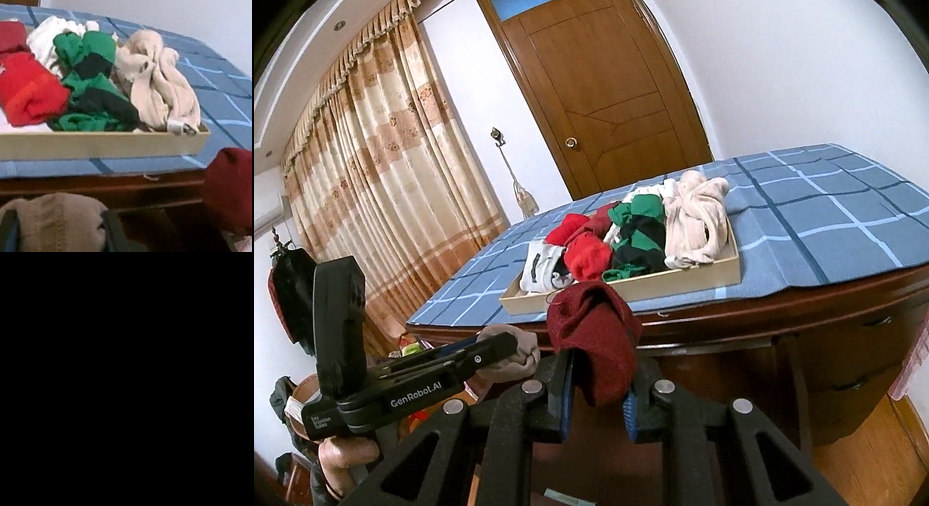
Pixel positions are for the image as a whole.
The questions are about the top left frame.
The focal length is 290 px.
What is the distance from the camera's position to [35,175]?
0.211 meters

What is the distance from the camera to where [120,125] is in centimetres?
26.7

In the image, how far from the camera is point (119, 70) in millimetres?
325

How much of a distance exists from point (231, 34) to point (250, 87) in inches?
8.58

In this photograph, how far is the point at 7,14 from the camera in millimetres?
529

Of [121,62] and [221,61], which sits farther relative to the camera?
[221,61]

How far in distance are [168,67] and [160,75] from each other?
0.015 m

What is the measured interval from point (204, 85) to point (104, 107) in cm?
31.1

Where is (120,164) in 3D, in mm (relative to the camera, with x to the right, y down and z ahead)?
(-5, 34, 255)

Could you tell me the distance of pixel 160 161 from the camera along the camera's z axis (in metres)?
0.276

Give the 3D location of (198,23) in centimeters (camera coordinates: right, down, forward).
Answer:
(24.0, -32.0, 85.6)

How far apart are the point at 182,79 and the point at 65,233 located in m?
0.232

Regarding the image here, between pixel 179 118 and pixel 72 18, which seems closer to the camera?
pixel 179 118

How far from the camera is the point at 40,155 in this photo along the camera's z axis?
0.219m

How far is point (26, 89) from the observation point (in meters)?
0.235

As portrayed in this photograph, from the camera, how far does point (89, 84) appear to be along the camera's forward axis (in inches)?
10.70

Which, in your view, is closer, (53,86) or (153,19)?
(53,86)

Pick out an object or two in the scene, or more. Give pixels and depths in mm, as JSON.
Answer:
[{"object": "desk", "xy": [21, 190], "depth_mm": 196}]
